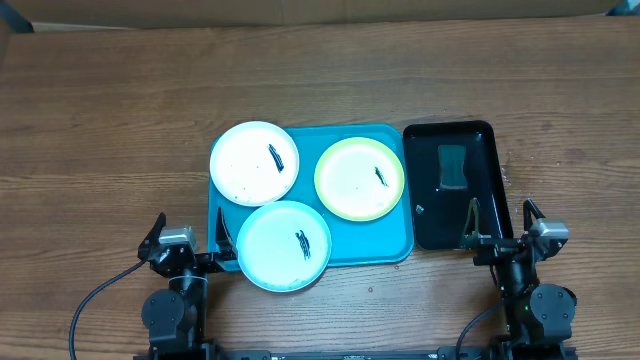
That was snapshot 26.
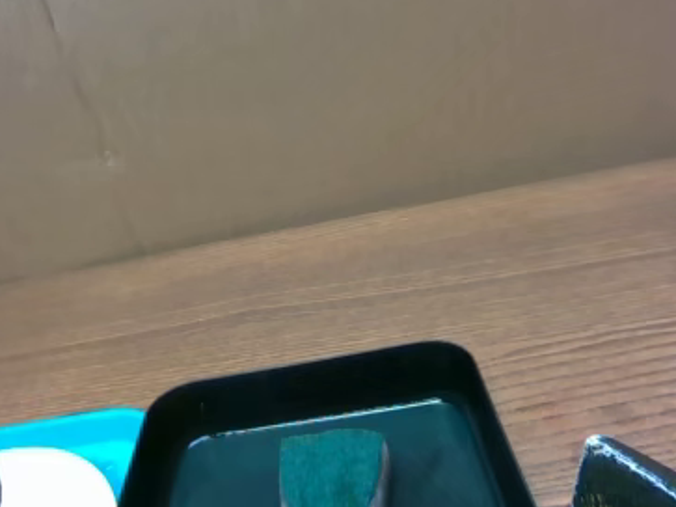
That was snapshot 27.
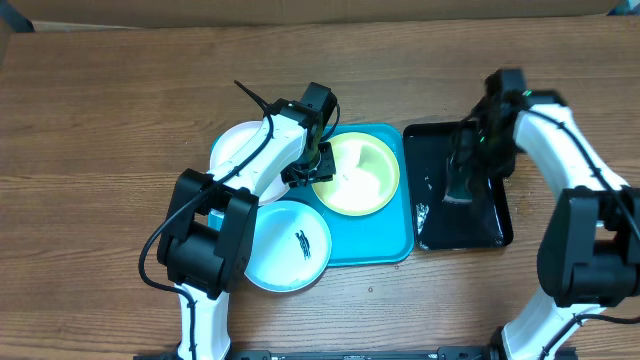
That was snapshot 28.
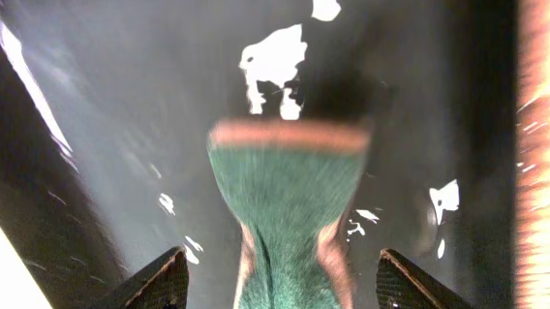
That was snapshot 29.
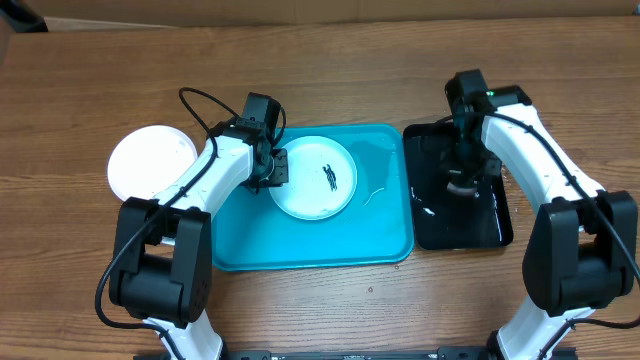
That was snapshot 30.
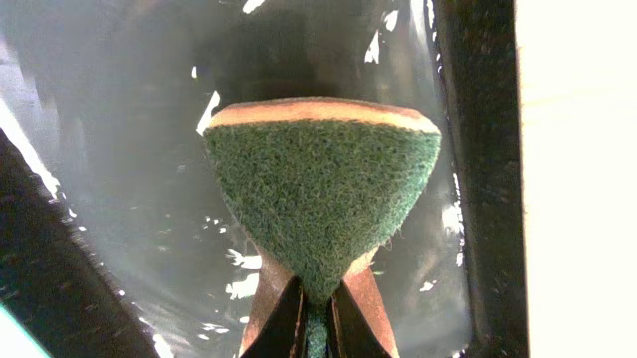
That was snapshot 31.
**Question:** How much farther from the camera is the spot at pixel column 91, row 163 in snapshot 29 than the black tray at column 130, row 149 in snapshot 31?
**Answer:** 2.2 centimeters

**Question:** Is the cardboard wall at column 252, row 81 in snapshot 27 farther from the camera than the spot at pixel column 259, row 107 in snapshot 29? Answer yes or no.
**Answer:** yes

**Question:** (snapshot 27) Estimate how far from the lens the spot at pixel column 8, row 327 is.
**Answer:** ~55.5 centimeters

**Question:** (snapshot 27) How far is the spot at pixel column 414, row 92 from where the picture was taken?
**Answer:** ~57.6 centimeters

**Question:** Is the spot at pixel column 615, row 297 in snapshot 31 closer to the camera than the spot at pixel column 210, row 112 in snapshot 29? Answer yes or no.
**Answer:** no

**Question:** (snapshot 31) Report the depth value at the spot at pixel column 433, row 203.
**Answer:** ~16.2 centimeters

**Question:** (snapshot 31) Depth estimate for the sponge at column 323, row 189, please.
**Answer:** ~7.7 centimeters

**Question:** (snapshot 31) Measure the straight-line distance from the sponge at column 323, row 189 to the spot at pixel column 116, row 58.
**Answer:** ~10.1 centimeters

